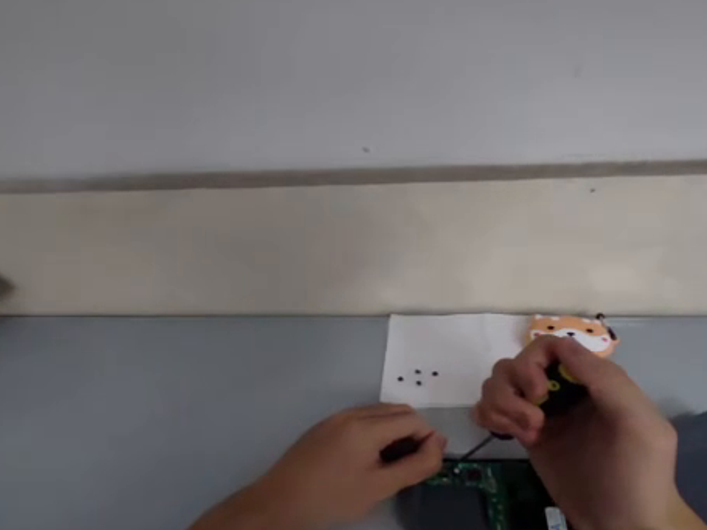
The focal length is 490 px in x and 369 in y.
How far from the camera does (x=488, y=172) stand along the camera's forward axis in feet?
1.14

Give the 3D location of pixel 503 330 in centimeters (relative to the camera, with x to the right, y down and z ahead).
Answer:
(13.5, 7.8, 42.0)

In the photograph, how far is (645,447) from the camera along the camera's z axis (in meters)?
0.18

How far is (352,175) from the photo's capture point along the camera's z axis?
1.188 ft

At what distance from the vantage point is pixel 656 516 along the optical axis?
0.18 metres

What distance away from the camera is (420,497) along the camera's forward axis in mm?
281

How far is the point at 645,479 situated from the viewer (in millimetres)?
180

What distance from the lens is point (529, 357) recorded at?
224 mm

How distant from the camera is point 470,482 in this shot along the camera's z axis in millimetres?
298

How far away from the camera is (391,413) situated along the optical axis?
30.6 centimetres

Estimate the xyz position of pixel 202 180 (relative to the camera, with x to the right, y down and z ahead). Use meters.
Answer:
(-0.107, -0.079, 0.371)

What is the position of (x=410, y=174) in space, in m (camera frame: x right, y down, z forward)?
(0.042, -0.084, 0.357)
